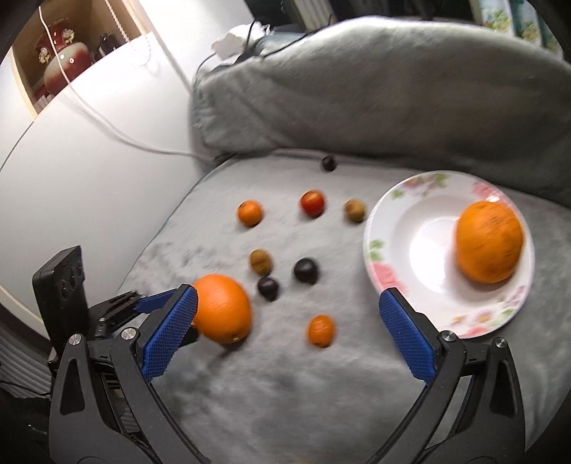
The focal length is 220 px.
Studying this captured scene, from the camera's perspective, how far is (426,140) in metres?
0.213

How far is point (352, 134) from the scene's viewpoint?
0.277 m

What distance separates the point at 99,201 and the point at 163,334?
0.403 meters

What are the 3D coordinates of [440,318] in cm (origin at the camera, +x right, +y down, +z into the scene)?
(11.9, 7.3, 12.8)

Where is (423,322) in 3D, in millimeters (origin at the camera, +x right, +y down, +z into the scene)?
(55, 39, 70)

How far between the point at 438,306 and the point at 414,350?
0.108 metres

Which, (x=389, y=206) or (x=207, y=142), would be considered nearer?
(x=389, y=206)

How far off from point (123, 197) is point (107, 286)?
7.58 inches

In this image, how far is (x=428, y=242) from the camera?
0.622ft

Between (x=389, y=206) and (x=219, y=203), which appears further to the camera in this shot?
(x=219, y=203)

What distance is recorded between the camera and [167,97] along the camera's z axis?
0.371 meters

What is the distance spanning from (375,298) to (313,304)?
6.1 centimetres

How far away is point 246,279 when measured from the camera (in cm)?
25.7

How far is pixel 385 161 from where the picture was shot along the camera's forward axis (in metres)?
0.289

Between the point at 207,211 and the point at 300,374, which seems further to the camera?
the point at 207,211

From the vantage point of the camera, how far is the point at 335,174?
1.041ft

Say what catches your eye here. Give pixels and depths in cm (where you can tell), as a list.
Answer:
- small orange (321, 330): 16.9 cm
- cable (117, 132)

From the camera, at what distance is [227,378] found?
0.580 feet
